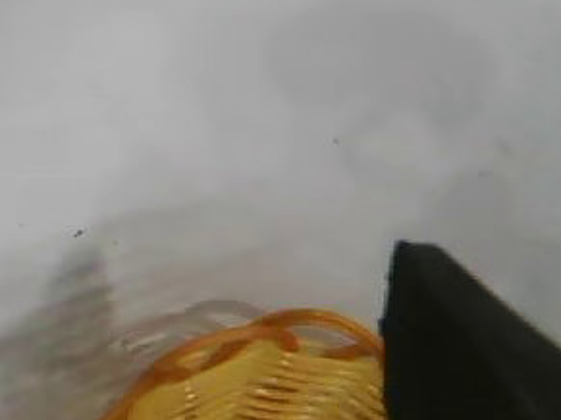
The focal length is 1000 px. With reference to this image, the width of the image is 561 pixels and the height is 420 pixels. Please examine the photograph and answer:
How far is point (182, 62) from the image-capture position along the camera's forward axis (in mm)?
265

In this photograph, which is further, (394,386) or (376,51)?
(376,51)

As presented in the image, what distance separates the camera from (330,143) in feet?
0.914

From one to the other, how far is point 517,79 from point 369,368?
11.7 centimetres

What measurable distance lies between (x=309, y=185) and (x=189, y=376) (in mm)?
77

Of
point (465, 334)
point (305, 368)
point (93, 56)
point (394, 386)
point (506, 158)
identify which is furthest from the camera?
point (506, 158)

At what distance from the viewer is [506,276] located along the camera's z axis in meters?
0.288

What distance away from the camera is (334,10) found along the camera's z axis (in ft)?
0.930

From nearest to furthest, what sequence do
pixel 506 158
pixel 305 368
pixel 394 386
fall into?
1. pixel 394 386
2. pixel 305 368
3. pixel 506 158

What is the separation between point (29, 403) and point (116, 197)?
0.054 meters

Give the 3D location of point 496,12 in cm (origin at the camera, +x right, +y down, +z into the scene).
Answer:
(6.4, -5.9, 30.4)

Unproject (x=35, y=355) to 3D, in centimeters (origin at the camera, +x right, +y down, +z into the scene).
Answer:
(-5.9, 3.5, 24.3)

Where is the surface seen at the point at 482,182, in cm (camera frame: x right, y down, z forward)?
(5.6, -0.8, 29.0)

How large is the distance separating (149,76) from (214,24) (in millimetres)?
24

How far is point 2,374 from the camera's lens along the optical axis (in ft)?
0.785

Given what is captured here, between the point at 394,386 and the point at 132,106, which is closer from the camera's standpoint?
the point at 394,386

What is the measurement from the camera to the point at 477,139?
0.293 metres

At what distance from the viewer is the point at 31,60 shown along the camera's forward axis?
0.250 m

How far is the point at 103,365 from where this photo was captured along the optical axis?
0.811 feet

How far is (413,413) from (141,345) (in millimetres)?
140

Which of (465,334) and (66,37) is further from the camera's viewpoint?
(66,37)

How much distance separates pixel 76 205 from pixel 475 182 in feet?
0.371

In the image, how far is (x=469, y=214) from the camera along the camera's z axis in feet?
0.942
